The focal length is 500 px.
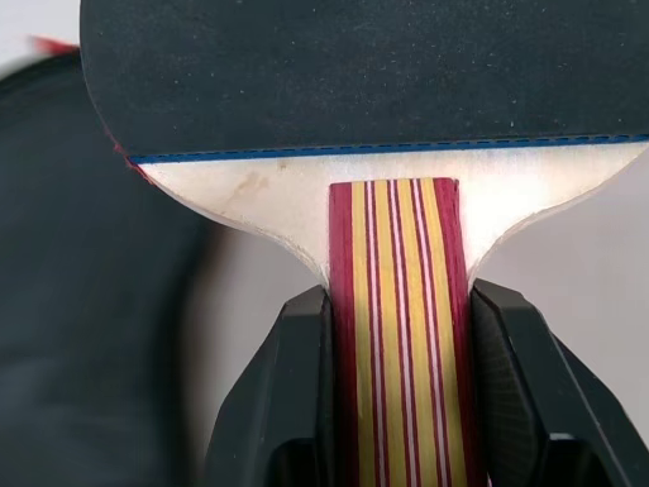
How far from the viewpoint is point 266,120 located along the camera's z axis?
110 millimetres

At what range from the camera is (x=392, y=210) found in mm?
96

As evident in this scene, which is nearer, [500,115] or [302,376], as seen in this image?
[302,376]

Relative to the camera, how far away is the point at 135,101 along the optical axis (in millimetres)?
112

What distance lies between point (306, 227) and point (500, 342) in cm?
4.6

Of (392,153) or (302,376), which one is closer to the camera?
(302,376)

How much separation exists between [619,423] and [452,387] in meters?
0.025

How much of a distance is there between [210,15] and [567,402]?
0.106 metres

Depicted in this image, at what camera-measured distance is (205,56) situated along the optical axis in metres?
0.113

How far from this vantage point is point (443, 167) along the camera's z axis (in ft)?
0.338

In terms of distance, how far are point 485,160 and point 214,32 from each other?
6.6 cm

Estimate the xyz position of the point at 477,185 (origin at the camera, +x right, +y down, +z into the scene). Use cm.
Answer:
(3.1, -1.2, 10.1)

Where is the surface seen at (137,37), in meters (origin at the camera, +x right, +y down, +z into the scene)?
(-0.042, -0.046, 0.115)

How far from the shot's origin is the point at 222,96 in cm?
11.2

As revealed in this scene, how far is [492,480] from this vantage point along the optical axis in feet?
0.243

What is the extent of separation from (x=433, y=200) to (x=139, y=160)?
63 millimetres

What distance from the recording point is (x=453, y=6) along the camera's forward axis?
110 mm

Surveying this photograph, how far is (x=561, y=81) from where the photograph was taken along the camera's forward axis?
4.16 inches

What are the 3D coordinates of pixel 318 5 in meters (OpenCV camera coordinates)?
(-0.001, -0.053, 0.113)

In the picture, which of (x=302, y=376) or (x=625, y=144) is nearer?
(x=302, y=376)
